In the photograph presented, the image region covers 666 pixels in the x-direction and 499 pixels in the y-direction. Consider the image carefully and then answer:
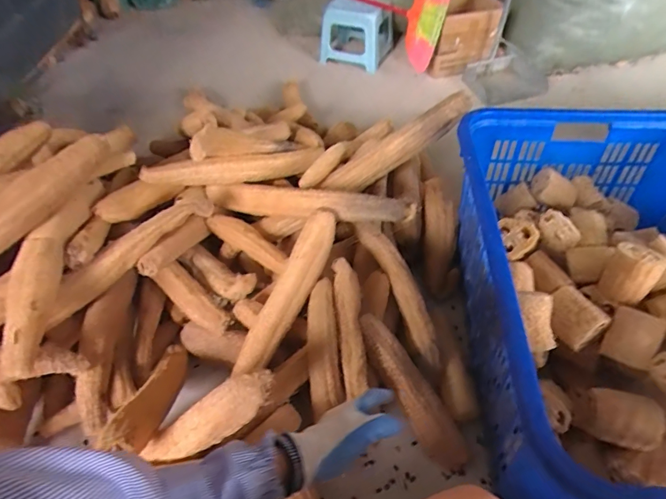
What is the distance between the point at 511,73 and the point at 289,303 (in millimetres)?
1653

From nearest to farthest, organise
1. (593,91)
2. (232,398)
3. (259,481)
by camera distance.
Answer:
(259,481) < (232,398) < (593,91)

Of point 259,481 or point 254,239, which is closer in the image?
point 259,481

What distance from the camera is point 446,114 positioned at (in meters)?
0.974

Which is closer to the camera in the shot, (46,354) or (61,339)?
(46,354)

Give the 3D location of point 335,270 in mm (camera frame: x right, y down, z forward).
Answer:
(4, 43, 878)

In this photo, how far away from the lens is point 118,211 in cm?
93.8

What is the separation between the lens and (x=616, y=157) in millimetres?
1025

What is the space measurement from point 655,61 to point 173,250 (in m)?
2.310

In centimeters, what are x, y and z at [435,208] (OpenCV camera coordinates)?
(26.6, -10.8, 110.4)

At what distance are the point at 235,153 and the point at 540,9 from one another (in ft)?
4.979

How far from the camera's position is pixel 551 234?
0.843 metres

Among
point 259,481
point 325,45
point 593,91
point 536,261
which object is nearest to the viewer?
point 259,481

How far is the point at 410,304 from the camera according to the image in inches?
36.07

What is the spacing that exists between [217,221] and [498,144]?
2.302 feet

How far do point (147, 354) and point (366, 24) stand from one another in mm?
1625

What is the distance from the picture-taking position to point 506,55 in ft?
6.210

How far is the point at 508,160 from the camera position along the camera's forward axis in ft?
3.463

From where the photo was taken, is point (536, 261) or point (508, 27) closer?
point (536, 261)

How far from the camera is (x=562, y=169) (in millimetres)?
1059

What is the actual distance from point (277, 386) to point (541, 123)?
0.825 metres

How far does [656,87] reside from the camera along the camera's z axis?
190.0 centimetres

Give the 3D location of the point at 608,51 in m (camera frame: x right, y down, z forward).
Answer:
(1.178, -0.847, 1.814)
